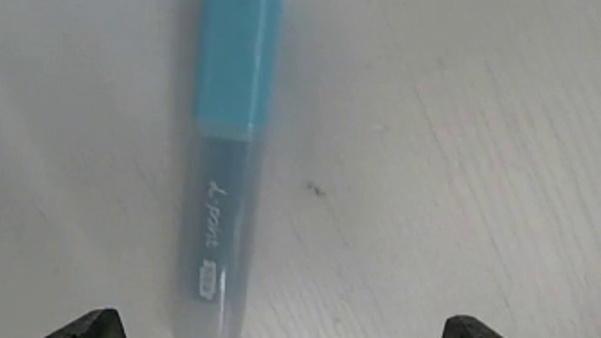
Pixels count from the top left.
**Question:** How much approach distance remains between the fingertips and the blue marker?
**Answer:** ~7.4cm

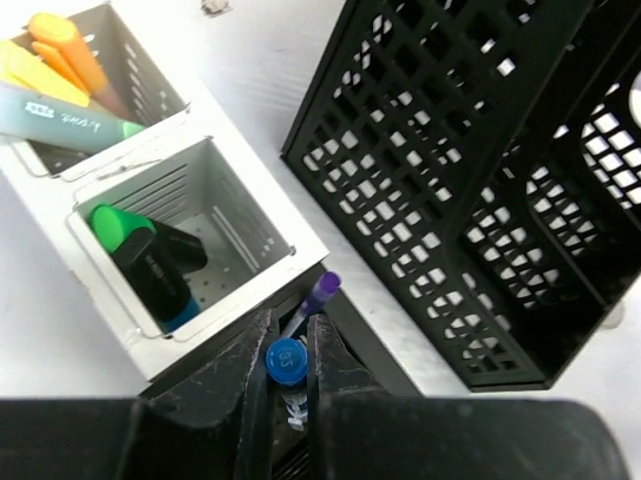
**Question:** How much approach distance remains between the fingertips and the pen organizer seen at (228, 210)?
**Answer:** ~12.7cm

